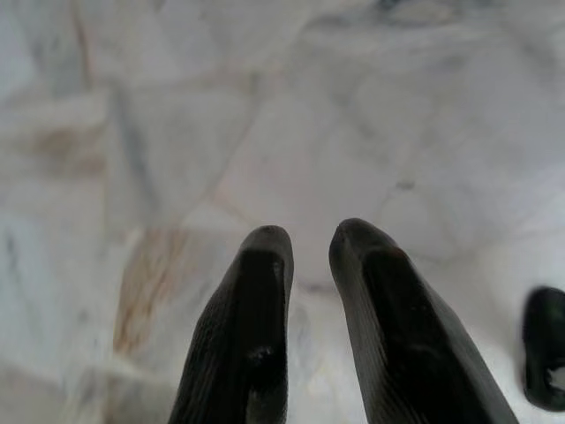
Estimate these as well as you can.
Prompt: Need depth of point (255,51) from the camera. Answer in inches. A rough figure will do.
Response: 31 in.

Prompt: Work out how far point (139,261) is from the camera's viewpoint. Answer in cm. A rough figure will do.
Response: 76 cm.

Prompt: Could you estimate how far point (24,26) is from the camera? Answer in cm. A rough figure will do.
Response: 86 cm.

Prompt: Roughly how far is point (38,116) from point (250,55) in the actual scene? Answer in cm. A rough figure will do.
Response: 52 cm.

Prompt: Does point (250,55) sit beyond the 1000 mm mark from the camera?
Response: No.

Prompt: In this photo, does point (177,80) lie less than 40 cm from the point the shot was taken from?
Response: No.

